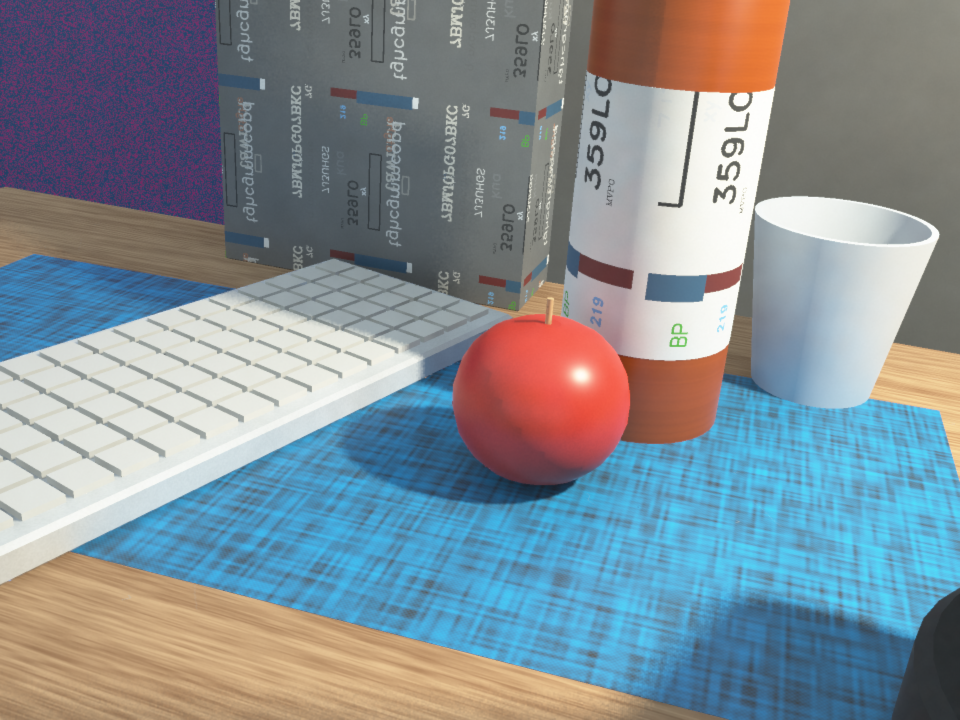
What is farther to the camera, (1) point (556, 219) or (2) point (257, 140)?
(1) point (556, 219)

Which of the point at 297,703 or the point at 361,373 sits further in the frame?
the point at 361,373

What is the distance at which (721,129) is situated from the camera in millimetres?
380

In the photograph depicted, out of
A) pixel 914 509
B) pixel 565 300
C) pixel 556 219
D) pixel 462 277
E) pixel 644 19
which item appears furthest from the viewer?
pixel 556 219

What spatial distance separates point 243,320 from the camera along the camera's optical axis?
488 mm

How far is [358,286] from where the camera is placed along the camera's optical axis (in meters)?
0.542

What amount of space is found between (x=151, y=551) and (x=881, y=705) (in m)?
0.238

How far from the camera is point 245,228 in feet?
2.001

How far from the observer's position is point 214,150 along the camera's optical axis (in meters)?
2.710

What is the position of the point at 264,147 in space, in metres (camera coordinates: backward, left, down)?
(-0.585, 0.127, -0.125)

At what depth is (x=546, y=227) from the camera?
0.595 metres

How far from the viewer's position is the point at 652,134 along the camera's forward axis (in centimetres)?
38.2

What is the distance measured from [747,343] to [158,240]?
376 millimetres

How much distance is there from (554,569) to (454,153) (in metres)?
0.278

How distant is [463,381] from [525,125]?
7.98 inches

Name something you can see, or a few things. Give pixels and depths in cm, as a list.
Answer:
- cup (830,295): 44.8 cm

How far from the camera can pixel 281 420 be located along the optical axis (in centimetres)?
40.4

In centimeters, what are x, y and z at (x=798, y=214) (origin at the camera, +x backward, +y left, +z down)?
(-50.6, -16.2, -7.4)
